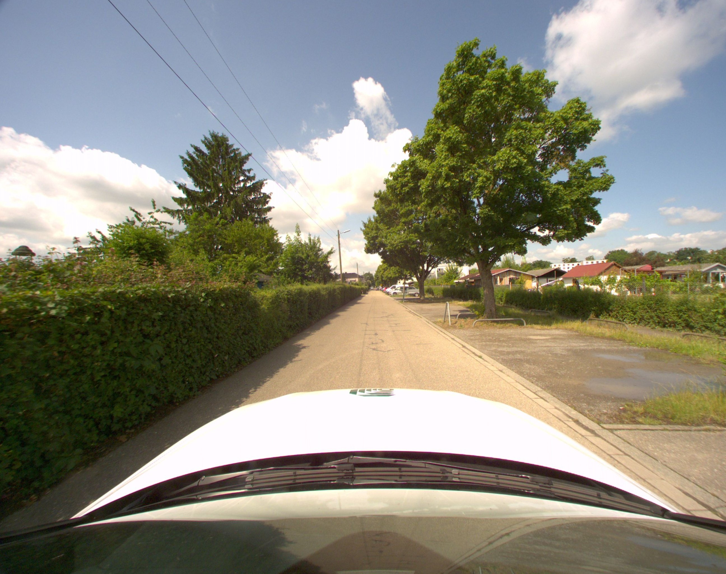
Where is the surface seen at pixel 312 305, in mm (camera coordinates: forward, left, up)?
(12473, 2545, -891)

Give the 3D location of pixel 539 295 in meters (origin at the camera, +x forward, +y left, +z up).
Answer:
(15.01, -9.47, -0.56)

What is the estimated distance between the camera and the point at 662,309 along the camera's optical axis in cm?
855

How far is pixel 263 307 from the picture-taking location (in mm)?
6646

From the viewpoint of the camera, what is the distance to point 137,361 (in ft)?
9.55

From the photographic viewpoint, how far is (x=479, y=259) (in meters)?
9.71

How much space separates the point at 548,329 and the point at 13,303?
11164 millimetres

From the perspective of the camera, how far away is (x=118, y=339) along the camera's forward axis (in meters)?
2.89

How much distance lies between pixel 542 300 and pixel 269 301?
1408 centimetres

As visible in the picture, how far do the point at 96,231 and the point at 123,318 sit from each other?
19.0 meters

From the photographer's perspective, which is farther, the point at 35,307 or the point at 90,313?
the point at 90,313

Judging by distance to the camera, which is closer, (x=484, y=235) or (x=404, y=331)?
(x=404, y=331)

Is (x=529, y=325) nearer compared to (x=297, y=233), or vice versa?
(x=529, y=325)

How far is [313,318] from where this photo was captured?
41.3 feet

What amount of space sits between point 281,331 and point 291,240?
15767 millimetres

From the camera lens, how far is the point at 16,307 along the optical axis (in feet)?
6.88

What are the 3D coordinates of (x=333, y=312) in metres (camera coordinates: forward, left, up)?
(15.94, 2.05, -1.60)

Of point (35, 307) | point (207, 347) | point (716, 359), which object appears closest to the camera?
point (35, 307)

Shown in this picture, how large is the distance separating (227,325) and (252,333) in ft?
3.48

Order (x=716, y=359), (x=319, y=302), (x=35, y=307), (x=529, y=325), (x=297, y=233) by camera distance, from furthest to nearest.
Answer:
(x=297, y=233) → (x=319, y=302) → (x=529, y=325) → (x=716, y=359) → (x=35, y=307)

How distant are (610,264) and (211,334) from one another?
113ft

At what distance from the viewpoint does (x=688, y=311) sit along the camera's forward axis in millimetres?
7858

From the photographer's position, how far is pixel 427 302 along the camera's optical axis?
921 inches
